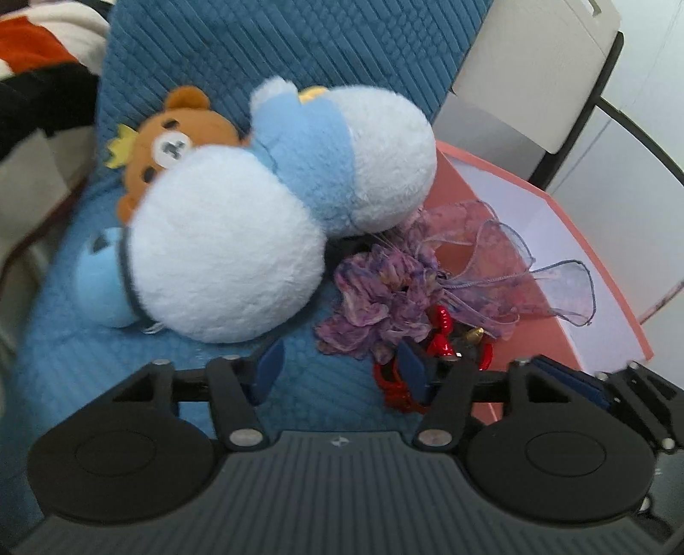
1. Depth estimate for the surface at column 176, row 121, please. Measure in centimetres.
22.8 centimetres
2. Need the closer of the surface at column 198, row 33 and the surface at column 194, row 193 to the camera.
the surface at column 194, row 193
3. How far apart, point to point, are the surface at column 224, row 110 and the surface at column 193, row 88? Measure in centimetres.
4.4 centimetres
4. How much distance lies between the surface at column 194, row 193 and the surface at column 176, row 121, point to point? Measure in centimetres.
13.8 centimetres
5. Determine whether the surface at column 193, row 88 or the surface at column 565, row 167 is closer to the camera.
the surface at column 193, row 88
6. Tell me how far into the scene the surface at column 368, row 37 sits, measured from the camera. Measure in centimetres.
24.8 centimetres
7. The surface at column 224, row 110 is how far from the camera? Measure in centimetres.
27.6 centimetres
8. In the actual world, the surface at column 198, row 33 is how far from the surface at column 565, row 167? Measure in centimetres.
66.4 centimetres
